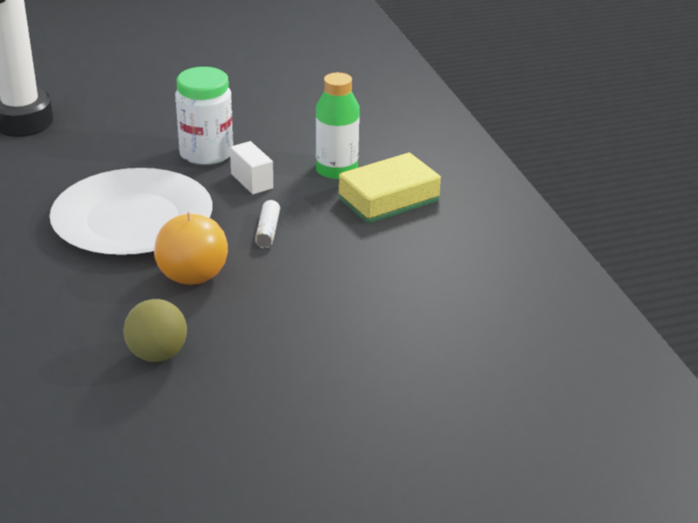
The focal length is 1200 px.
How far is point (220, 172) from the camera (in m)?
1.38
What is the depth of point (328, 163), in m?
1.36
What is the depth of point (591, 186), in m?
3.00
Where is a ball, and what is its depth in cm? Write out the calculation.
Position in the image: (154, 330)
Opposite edges: (127, 316), (182, 344)
Size in pixels = √((182 − 127)² + (344 − 316)²) = 62 px
True size ≈ 5.5 cm
Distance = focal length × true size ÷ size in pixels = 1200 × 5.5 ÷ 62 = 106.5 cm
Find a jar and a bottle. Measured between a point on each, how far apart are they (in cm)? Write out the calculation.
Jar: at (204, 116), depth ≈ 134.7 cm
Bottle: at (337, 127), depth ≈ 133.4 cm
Difference across the image ≈ 15.0 cm
Depth difference = 134.7 − 133.4 = 1.3 cm
Distance = √(difference across the image² + depth difference²) = √(15.0² + 1.3²) = 15.1 cm
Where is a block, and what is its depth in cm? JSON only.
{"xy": [251, 167], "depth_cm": 131.9}
